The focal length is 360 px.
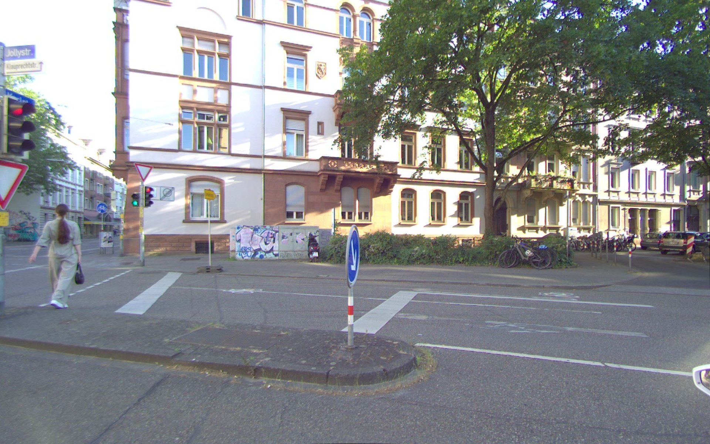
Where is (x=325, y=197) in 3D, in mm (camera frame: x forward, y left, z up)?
(23236, 2064, 1692)

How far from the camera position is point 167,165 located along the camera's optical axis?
20.1m

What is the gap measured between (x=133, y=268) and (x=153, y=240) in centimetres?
675

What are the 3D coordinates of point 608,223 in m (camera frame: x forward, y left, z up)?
(32.86, -22.68, 0.11)

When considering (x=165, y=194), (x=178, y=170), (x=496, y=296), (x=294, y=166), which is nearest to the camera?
(x=496, y=296)

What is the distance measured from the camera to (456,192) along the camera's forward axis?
2699cm

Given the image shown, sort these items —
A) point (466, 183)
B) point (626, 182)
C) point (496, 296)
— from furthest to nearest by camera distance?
point (626, 182) → point (466, 183) → point (496, 296)

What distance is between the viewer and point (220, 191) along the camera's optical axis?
21173 millimetres

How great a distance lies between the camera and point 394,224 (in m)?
25.1

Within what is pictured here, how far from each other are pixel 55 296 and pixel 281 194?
54.4 ft

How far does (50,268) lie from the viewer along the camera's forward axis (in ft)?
20.2

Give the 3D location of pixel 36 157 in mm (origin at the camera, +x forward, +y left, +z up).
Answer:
(39540, 34923, 6965)

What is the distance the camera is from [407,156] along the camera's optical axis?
27766 millimetres

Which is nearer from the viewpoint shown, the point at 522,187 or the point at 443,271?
the point at 443,271

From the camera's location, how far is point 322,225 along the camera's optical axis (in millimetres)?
23124

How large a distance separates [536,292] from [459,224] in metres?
18.1

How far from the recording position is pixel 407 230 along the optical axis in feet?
83.6

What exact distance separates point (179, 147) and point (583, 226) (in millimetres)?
31831

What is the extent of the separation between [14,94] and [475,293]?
959 cm

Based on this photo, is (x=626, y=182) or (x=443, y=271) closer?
(x=443, y=271)

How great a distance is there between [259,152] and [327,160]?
406cm

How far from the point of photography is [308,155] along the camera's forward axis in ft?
75.2

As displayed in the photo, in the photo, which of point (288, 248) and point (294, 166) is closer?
point (288, 248)
